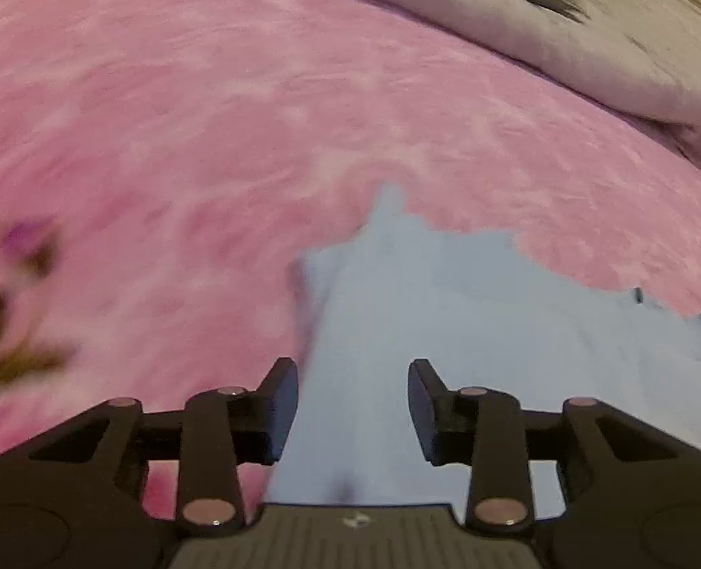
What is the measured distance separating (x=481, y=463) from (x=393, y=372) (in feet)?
0.648

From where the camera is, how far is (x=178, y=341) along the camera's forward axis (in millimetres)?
240

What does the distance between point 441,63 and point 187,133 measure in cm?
42.8

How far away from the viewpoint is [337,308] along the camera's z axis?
0.941 ft

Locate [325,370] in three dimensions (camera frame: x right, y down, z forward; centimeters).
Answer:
(-1.3, 4.5, 25.8)

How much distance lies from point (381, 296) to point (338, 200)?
3.81 inches

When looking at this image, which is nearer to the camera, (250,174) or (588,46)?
(250,174)

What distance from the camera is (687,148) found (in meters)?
0.900

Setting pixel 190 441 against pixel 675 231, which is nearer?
pixel 190 441

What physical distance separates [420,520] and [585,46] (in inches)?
37.02

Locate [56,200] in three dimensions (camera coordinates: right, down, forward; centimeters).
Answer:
(-17.9, -4.8, 26.2)

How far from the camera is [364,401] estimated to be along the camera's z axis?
25.3 cm

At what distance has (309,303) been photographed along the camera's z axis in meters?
0.292

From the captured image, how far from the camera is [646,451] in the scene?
74mm

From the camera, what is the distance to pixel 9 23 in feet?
1.156

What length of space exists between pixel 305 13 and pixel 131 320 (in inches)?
20.40

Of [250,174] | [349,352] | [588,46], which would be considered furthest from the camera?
[588,46]

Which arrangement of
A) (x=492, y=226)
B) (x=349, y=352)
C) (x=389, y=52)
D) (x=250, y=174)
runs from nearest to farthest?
(x=349, y=352) → (x=250, y=174) → (x=492, y=226) → (x=389, y=52)

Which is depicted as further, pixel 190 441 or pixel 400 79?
pixel 400 79

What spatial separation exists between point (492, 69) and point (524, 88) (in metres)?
0.061

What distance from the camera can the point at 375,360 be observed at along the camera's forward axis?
0.272 metres

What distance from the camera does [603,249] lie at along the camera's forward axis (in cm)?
48.8

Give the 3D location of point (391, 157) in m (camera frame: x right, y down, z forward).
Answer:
(0.038, -0.115, 0.441)
